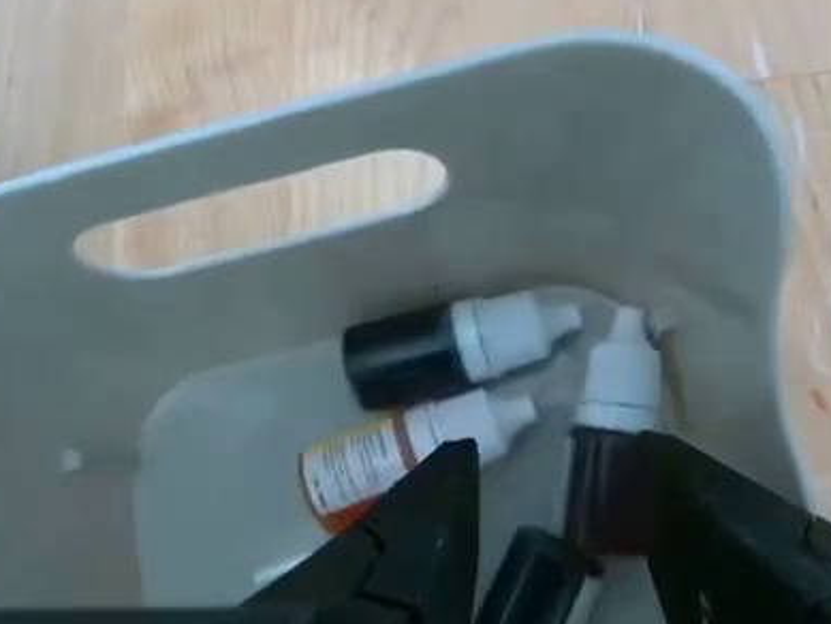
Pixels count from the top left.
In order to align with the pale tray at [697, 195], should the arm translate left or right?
right
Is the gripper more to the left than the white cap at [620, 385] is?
Yes.
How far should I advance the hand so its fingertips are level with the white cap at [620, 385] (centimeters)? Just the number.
2.1
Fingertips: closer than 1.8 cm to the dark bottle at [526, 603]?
No.
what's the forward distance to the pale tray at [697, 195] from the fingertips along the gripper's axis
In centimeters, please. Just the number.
0.6
